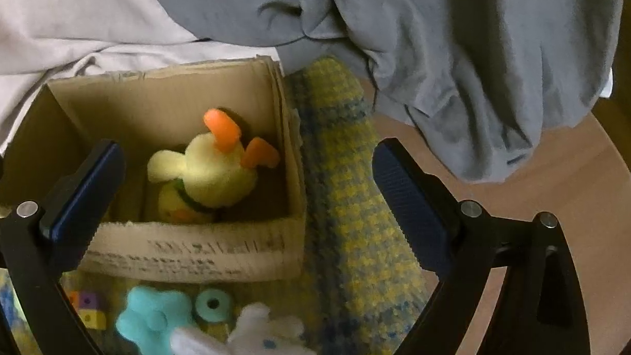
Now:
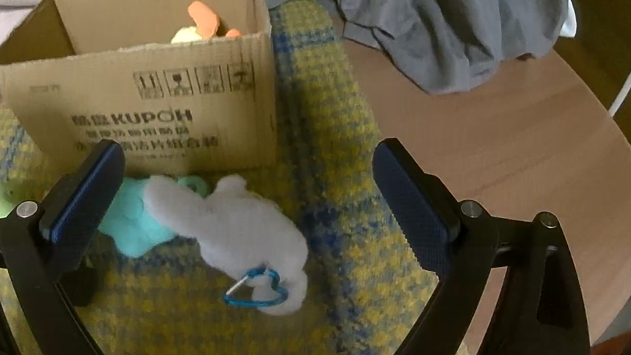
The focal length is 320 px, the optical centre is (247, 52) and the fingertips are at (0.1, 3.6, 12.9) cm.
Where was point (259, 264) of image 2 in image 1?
out of view
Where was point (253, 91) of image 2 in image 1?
[281, 250]
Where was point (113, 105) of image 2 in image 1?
[128, 252]
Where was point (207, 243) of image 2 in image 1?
out of view
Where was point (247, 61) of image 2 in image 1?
[276, 236]
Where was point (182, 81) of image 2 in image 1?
[203, 248]
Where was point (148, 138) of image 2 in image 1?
[167, 268]
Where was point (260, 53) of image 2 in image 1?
[291, 230]
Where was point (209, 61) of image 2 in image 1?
[233, 238]
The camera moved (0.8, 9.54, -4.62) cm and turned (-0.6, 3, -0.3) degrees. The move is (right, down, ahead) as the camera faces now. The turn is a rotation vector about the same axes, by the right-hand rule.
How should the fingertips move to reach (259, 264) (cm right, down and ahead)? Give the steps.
In image 1: out of view, so can't triangulate
Depth ~ 15.5 cm
Right of the camera ~ 0.7 cm
Down from the camera ~ 12.3 cm
From the fingertips = (right, down, depth) - fingertips = (0.7, 12.3, 15.5) - (0.1, 3.6, 12.9) = (0.6, 8.7, 2.6) cm
Between the fingers? no
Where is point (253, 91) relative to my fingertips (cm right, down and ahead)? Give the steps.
In image 1: (281, 250)
Lens distortion: too large to triangulate
Depth ~ 21.9 cm
Right of the camera = (x - centre x) * depth / focal length = (253 - 247) * 21.9 / 320 = 0.4 cm
Down from the camera = (y - centre y) * depth / focal length = (91 - 52) * 21.9 / 320 = 2.7 cm
From the fingertips = (right, down, depth) - fingertips = (0.4, 2.7, 21.9) - (0.1, 3.6, 12.9) = (0.3, -0.9, 9.0) cm
Between the fingers? no
